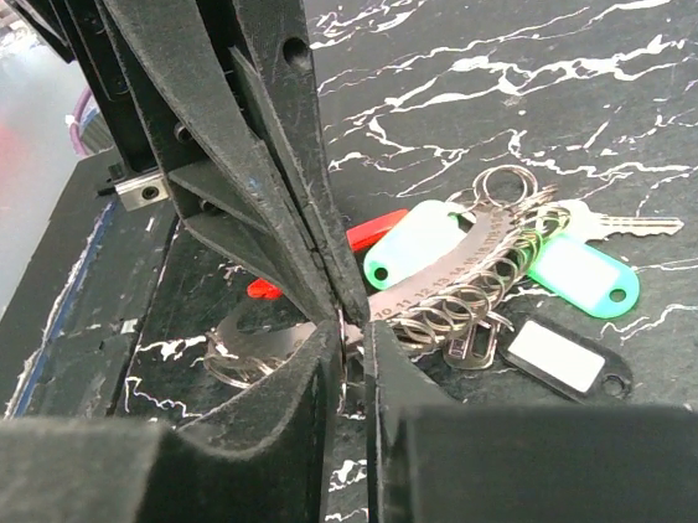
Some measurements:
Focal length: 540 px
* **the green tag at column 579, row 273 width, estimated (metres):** 0.022
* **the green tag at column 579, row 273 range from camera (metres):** 0.200
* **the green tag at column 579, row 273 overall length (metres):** 0.038
